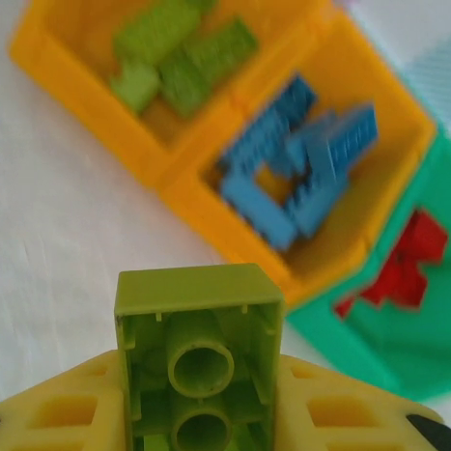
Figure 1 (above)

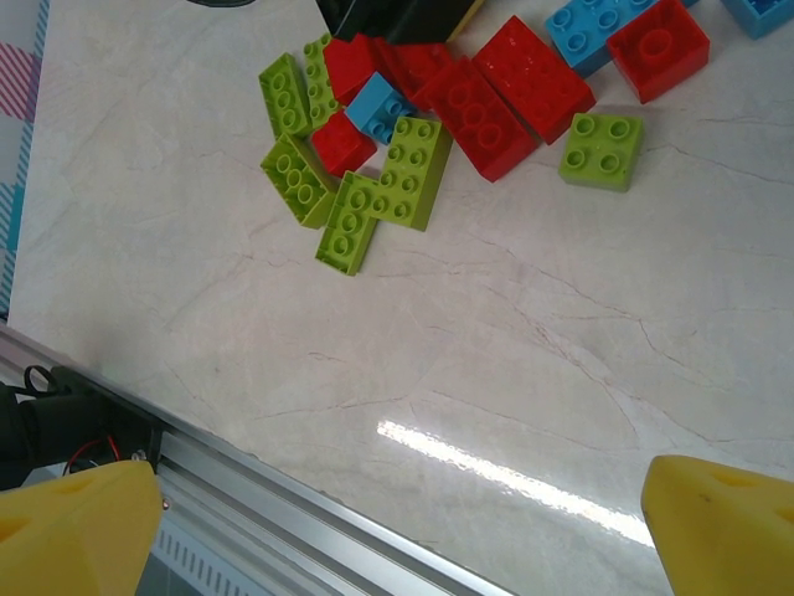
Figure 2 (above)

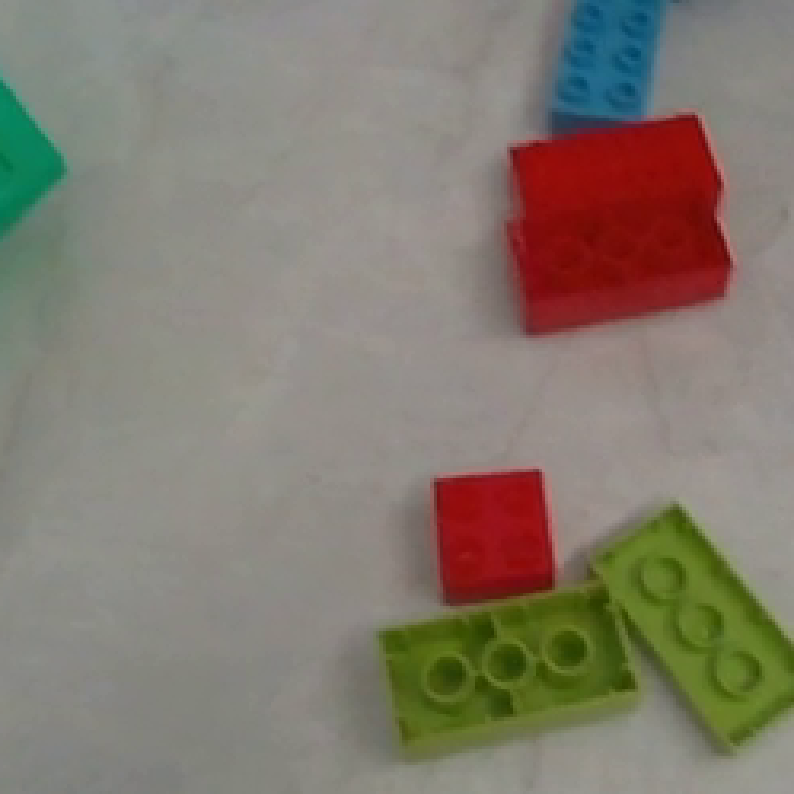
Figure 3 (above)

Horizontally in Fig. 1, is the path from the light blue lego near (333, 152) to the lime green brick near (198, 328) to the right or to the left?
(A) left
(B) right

A

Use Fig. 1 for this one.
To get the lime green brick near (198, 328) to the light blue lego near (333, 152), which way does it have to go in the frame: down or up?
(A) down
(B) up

B

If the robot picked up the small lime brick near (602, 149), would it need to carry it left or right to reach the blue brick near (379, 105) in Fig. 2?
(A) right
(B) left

B

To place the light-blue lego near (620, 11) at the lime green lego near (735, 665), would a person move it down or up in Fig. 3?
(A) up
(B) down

B

